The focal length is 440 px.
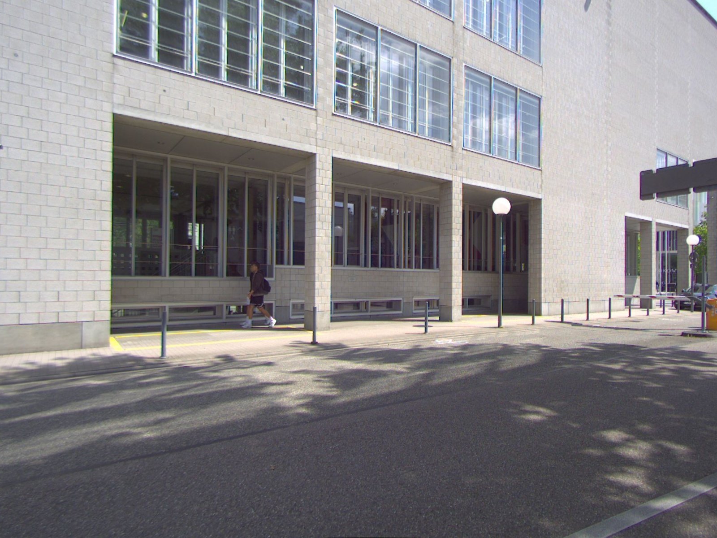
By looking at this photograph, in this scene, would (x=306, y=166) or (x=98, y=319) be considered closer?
(x=98, y=319)

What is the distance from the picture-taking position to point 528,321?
1406 cm

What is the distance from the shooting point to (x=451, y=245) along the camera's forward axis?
50.4 feet

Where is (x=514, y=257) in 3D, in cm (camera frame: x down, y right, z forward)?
(-57, 782, 2182)

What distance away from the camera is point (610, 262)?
72.1 feet

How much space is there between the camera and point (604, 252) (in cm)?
2157

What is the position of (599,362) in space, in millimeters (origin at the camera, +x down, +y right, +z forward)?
(1492, 4031, 7232)

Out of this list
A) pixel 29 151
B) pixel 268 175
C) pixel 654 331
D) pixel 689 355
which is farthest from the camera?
pixel 268 175

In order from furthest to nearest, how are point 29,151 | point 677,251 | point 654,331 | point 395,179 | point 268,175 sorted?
point 677,251 → point 395,179 → point 268,175 → point 654,331 → point 29,151

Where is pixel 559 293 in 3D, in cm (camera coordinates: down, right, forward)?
(104, 897, 1935)

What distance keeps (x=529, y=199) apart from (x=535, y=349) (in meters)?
11.8

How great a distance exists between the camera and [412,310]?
17.4 meters

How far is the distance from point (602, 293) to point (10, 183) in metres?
22.9

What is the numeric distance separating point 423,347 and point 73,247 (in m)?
7.33

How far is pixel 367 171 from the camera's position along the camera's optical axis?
663 inches

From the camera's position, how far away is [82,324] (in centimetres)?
914

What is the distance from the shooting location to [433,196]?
62.5 ft

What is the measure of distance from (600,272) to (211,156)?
60.6 feet

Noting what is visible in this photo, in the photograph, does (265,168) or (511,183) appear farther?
(511,183)

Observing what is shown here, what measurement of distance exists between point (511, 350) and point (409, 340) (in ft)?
7.71

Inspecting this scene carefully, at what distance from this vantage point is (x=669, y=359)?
7.63 meters

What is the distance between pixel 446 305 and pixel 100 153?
1098cm
